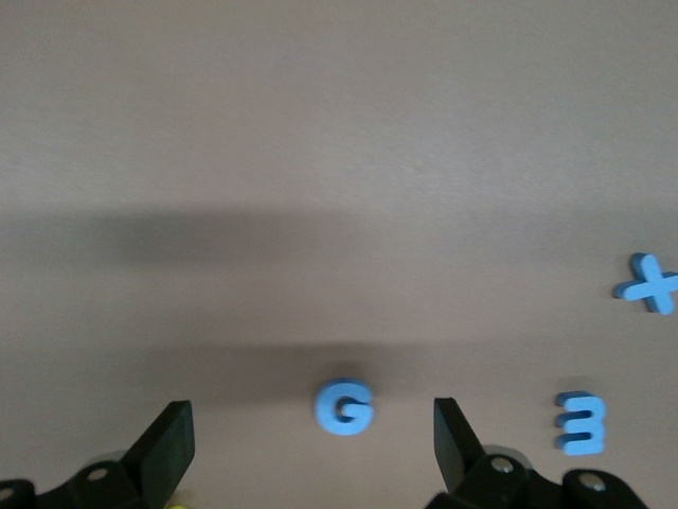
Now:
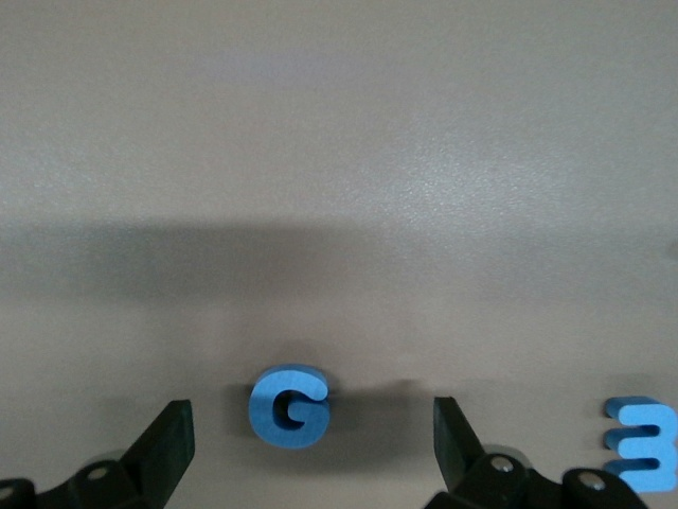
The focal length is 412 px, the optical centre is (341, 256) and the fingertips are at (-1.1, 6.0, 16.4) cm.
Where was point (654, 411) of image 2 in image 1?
[589, 401]
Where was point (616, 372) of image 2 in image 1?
[565, 375]
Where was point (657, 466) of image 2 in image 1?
[590, 437]
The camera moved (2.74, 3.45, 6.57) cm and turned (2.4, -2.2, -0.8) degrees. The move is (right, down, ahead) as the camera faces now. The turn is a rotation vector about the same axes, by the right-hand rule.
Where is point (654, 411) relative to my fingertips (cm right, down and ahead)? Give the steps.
In image 1: (589, 401)
Lens distortion: small
Without the rotation = (589, 401) rotated by (-2.4, 2.2, 0.8) degrees = (613, 428)
Parallax in x = 613 − 654 = -41 px
Pixels from centre = 613 − 341 = 272 px
Depth = (focal length × move right − pixels from centre × move ahead) / parallax = (412 × 2.74 − 272 × 6.57) / (-41) = (1128.88 − 1787.04) / (-41) = -658.16 / (-41) = 16.1 cm
Right of the camera ≈ 12.4 cm
Down from the camera ≈ 6.2 cm
Offset = (right, down, depth) − fingertips = (12.4, 6.2, 16.1) − (-1.1, 6.0, 16.4) = (13.5, 0.2, -0.3) cm
Between the fingers? no
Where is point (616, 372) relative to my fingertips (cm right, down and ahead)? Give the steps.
In image 1: (565, 375)
Lens distortion: small
Without the rotation = (565, 375) rotated by (-2.4, 2.2, 0.8) degrees = (587, 400)
Parallax in x = 587 − 616 = -29 px
Pixels from centre = 587 − 341 = 246 px
Depth = (focal length × move right − pixels from centre × move ahead) / parallax = (412 × 2.74 − 246 × 6.57) / (-29) = (1128.88 − 1616.22) / (-29) = -487.34 / (-29) = 16.8 cm
Right of the camera = (x − centre x) × depth / focal length = (616 − 341) × 16.8 / 412 = 11.2 cm
Down from the camera = (y − centre y) × depth / focal length = (372 − 256) × 16.8 / 412 = 4.7 cm
Offset = (right, down, depth) − fingertips = (11.2, 4.7, 16.8) − (-1.1, 6.0, 16.4) = (12.3, -1.3, 0.4) cm
Between the fingers? no
